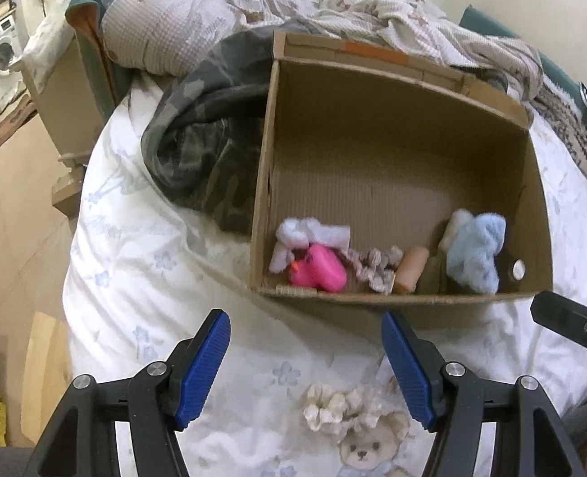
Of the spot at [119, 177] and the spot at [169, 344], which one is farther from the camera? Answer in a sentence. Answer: My answer is the spot at [119, 177].
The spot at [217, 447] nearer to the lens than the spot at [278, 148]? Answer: Yes.
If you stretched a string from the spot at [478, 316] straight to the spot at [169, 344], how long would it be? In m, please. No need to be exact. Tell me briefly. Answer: 0.32 m
